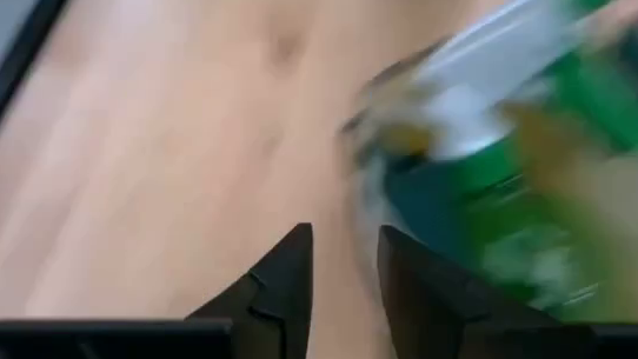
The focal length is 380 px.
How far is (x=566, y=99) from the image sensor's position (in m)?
0.14

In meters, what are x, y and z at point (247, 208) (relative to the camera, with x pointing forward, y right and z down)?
(0.280, -0.053, 0.022)

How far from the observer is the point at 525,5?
0.13 meters

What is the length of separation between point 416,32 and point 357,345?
0.838 feet

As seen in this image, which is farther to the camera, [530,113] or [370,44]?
[370,44]

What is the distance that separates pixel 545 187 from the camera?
13.9cm

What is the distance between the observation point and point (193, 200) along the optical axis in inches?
11.17

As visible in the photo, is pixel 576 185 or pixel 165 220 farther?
pixel 165 220

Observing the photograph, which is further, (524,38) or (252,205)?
(252,205)

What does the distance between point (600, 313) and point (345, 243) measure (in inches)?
6.08

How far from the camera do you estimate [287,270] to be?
0.248 feet

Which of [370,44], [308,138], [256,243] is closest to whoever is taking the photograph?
[256,243]

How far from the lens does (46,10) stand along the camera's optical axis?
0.35 meters

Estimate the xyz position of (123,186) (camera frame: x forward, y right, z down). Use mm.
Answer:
(289, -150, 5)

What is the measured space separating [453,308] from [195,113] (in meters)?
0.28

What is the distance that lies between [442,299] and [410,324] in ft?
0.06

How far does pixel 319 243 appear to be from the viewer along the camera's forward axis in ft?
0.89

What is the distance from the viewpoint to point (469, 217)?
0.443 feet

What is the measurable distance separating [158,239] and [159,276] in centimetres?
2.6

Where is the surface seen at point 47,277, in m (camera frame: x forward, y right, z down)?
(0.268, -0.194, 0.070)

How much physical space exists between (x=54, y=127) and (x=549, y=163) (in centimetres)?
34.9

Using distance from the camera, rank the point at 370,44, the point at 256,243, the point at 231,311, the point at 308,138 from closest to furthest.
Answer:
1. the point at 231,311
2. the point at 256,243
3. the point at 308,138
4. the point at 370,44

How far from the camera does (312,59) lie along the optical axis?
0.32m
